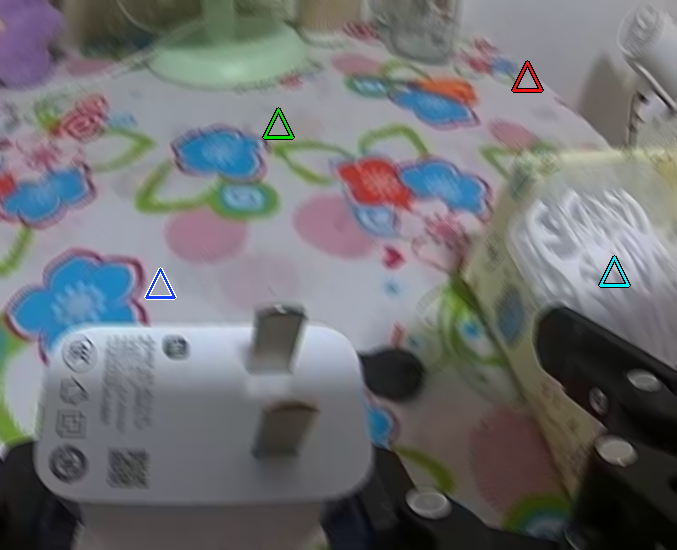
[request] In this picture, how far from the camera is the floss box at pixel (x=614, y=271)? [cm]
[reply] ~15.6 centimetres
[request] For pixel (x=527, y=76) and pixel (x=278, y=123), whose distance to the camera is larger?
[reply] pixel (x=527, y=76)
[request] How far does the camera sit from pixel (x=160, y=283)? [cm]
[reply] ~31.7 centimetres
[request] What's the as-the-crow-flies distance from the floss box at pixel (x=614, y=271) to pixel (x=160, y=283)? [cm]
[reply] ~25.1 centimetres
